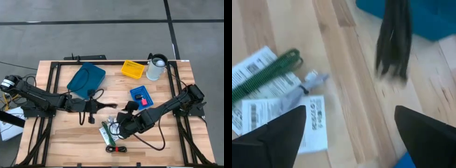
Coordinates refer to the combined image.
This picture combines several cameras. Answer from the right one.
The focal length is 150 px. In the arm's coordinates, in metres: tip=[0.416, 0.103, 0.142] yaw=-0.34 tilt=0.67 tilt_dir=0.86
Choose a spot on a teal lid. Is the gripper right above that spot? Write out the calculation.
Teal lid: pixel (429, 16)
Spot straight below the gripper: (319, 117)
Gap right in the picture ≈ 0.218 m
Gap up in the picture ≈ 0.205 m
Picture right, in the arm's axes = (cos(yaw), sin(yaw)) = (cos(-0.34), sin(-0.34)) = (0.943, -0.333)
Picture up, in the arm's axes = (-sin(yaw), cos(yaw)) = (0.333, 0.943)
Move = gap right * picture right + gap up * picture up = 0.218 * (0.943, -0.333) + 0.205 * (0.333, 0.943) = (0.274, 0.121) m
New position = tip + move = (0.416, 0.103) + (0.274, 0.121) = (0.690, 0.224) m
Length of the move = sqrt(0.274^2 + 0.121^2) = 0.300 m
Lined up (within 0.02 m)? 0.300 >= 0.02, so no
